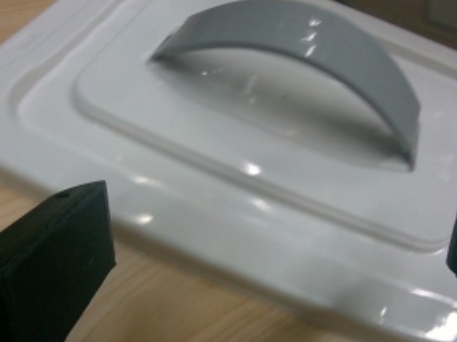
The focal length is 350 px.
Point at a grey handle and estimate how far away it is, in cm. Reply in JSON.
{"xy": [289, 28], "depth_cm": 12.4}
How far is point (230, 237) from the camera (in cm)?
12.6
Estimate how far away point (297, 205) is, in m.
0.14
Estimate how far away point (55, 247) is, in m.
0.07
